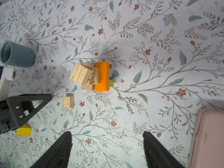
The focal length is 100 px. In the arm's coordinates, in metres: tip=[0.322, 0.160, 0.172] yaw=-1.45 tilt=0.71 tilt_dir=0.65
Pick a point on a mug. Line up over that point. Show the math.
Mug: pixel (16, 53)
Spot straight below the gripper: (133, 111)
Offset right in the image ≈ -0.361 m
Offset up in the image ≈ 0.165 m
Image right, in the arm's axes = (cos(yaw), sin(yaw)) = (cos(-1.45), sin(-1.45)) = (0.121, -0.993)
Image up, in the arm's axes = (-sin(yaw), cos(yaw)) = (0.993, 0.121)
Move = offset right × image right + offset up × image up = -0.361 × (0.121, -0.993) + 0.165 × (0.993, 0.121) = (0.120, 0.378) m
Target = tip + move = (0.322, 0.160) + (0.120, 0.378) = (0.442, 0.538) m
Distance to move = √(0.120² + 0.378²) = 0.397 m
Lined up before the move (within 0.02 m)? 0.397 ≥ 0.02, so no
